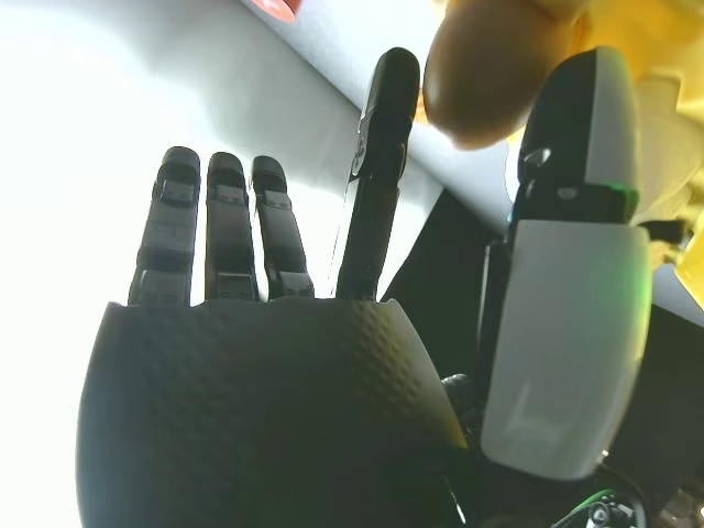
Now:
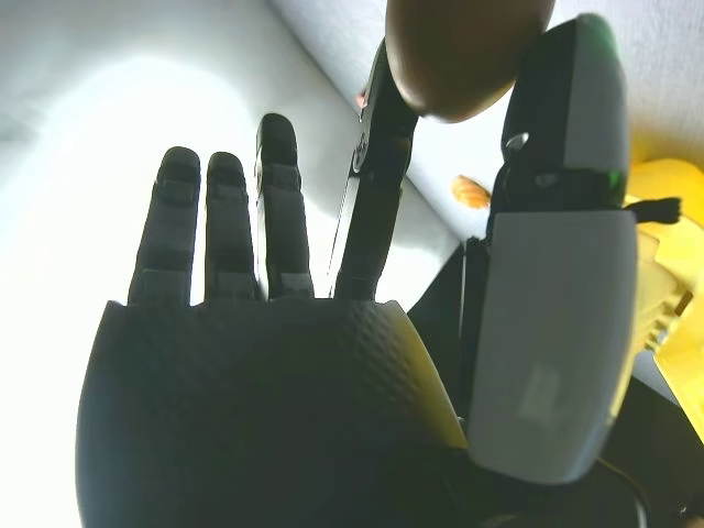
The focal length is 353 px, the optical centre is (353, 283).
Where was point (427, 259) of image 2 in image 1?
[410, 210]
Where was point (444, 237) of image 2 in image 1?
[425, 180]
